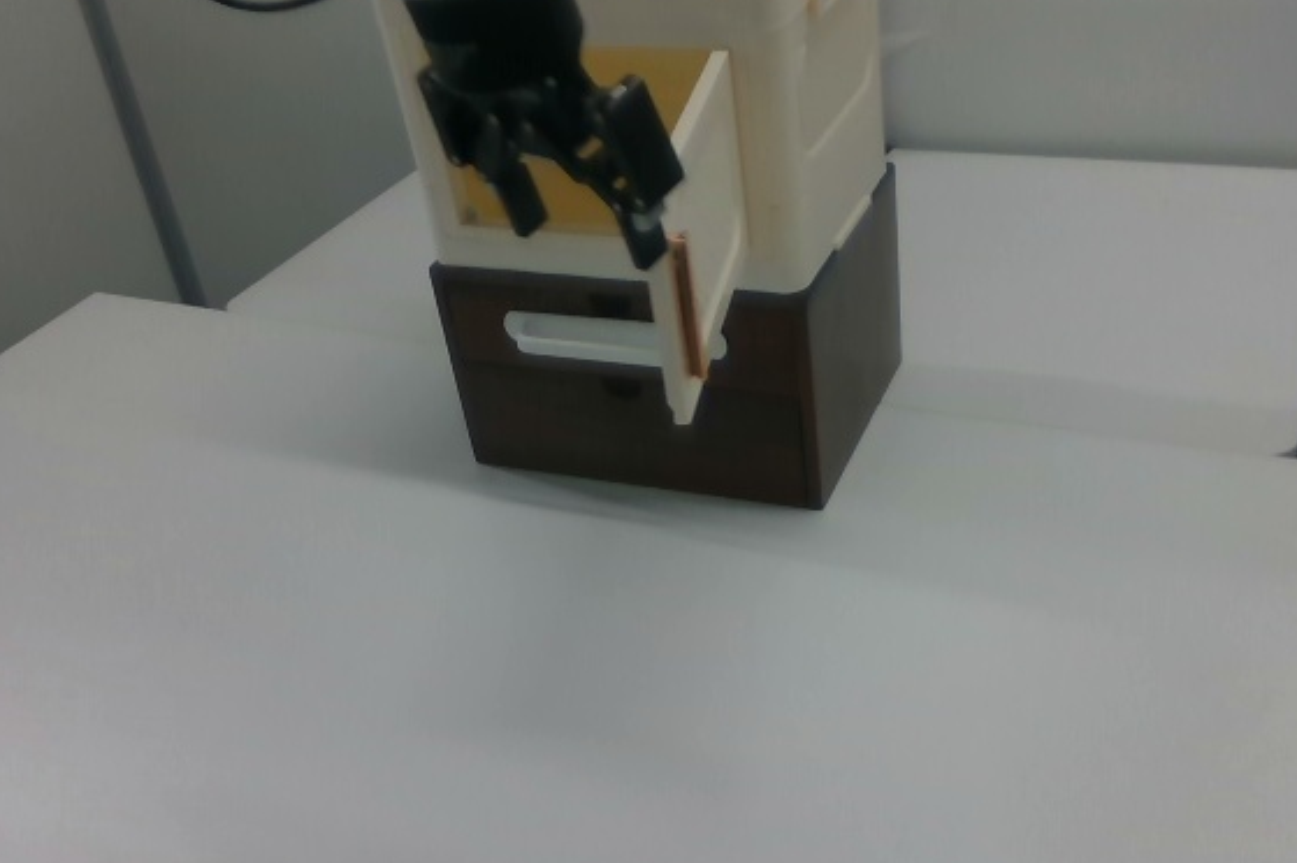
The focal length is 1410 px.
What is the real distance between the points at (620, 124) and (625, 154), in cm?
1.5
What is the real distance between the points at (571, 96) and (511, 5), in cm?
5.5
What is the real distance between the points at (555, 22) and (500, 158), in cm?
10.5
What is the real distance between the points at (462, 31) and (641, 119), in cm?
9.0
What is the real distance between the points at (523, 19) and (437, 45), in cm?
4.3
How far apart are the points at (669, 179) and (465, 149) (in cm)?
13.4
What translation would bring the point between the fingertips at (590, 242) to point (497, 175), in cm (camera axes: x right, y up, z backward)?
-4.9, 3.5, 0.5
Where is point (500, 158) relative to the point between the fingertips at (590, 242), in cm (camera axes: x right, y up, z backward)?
-4.6, 4.0, 2.3
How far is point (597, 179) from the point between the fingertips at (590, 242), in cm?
7.3
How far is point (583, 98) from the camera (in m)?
0.657
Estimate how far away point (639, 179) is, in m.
0.661
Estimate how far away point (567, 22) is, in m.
0.648
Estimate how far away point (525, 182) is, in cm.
76.3
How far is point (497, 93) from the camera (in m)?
0.650
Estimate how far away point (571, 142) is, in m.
0.680
